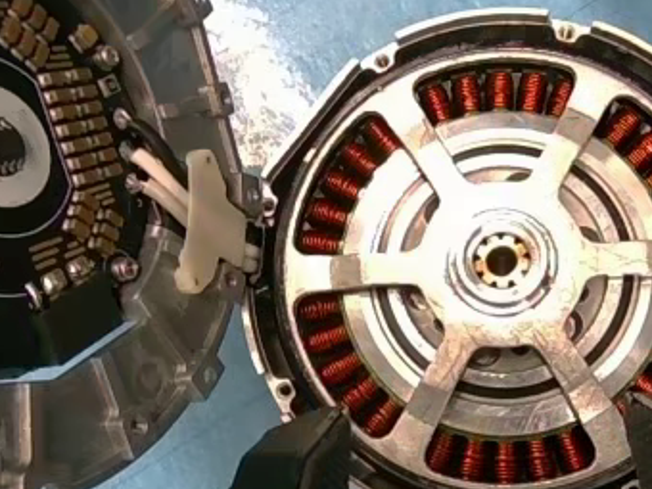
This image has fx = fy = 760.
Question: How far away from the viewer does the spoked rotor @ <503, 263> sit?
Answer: 4.9 inches from the camera.

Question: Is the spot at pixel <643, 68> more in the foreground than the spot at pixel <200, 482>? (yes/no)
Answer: yes

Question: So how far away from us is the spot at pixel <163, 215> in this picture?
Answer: Roughly 4.6 inches from the viewpoint.

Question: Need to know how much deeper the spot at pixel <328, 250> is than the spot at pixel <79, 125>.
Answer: Something like 1.1 inches.

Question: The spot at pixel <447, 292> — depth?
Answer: Estimated at 4.9 inches.

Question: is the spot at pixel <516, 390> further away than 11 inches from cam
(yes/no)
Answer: no

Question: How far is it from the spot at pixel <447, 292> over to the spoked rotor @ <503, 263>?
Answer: I get 0.4 inches.

